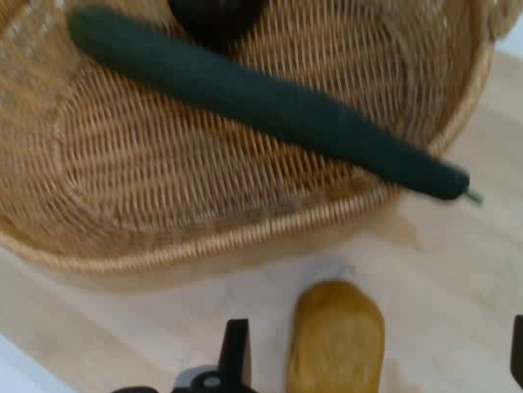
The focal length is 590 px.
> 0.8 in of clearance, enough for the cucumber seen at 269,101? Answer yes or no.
no
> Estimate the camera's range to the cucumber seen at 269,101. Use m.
about 0.353 m
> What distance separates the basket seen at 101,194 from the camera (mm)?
about 436 mm
